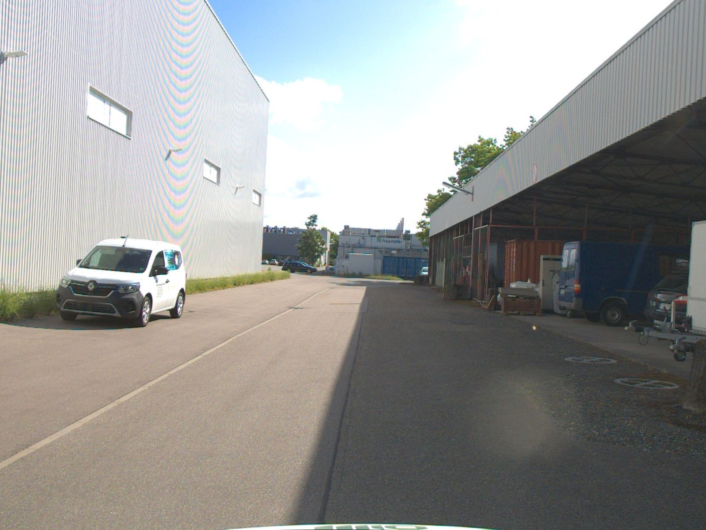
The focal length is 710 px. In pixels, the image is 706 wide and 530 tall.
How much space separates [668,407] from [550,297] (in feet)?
57.3

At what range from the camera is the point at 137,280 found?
14762mm

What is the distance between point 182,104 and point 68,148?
42.7 ft

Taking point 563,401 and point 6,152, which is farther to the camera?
point 6,152

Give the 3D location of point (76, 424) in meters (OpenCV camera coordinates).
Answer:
(-2.67, 1.47, 6.82)

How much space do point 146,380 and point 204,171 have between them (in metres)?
31.3

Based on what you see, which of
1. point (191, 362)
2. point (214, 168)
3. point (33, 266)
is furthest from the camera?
point (214, 168)

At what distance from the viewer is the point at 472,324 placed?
1923cm

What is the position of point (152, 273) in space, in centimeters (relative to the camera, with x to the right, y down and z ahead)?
(-442, 17, 1554)

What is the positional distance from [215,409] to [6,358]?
14.1ft

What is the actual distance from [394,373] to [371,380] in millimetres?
756

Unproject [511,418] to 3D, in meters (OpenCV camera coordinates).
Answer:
(1.61, 1.49, 7.31)

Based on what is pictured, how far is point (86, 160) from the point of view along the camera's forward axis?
2323 cm

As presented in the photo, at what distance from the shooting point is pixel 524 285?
26710 millimetres

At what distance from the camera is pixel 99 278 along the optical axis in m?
14.5

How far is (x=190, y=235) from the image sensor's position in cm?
3694

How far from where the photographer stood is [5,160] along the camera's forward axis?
1812 centimetres

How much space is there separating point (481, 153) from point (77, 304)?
56.0 m

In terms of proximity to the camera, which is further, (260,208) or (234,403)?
(260,208)

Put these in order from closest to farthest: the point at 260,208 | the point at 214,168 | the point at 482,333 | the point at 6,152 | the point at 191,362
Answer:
the point at 191,362 → the point at 482,333 → the point at 6,152 → the point at 214,168 → the point at 260,208

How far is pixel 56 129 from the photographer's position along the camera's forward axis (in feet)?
68.6

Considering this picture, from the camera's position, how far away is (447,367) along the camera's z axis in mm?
10964
